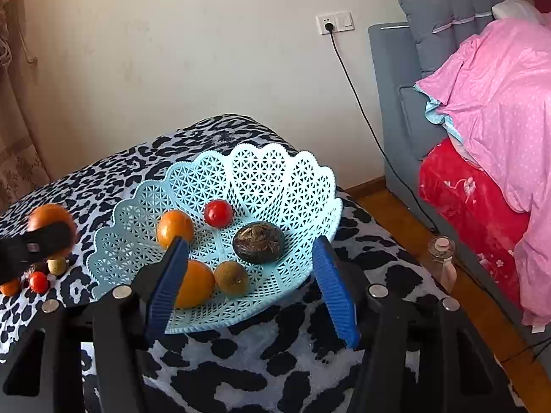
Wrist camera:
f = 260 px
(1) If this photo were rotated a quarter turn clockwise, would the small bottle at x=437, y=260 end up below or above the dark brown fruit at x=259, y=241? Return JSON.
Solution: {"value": "below"}
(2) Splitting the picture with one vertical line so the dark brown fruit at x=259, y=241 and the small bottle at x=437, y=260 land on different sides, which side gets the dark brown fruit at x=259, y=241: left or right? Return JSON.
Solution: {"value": "left"}
